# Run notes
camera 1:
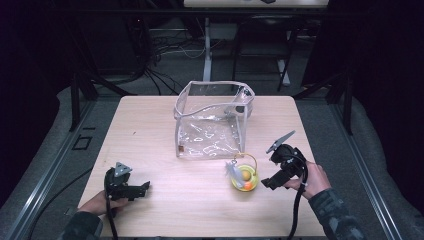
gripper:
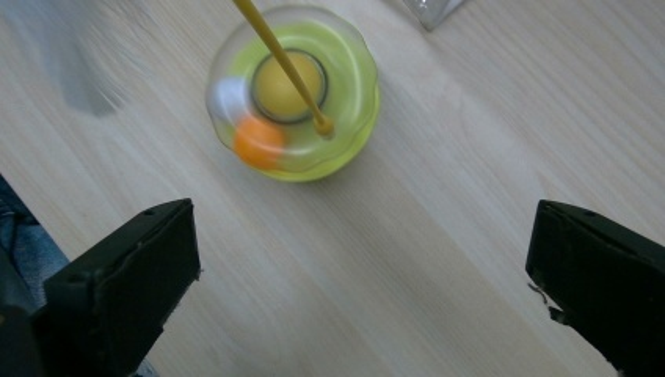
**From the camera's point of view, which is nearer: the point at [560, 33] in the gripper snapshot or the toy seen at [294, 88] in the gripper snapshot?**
The toy seen at [294, 88] in the gripper snapshot is nearer.

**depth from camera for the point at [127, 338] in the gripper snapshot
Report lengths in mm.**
It's 63 mm away.

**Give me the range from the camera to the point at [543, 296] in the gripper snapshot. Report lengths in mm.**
About 203 mm from the camera.

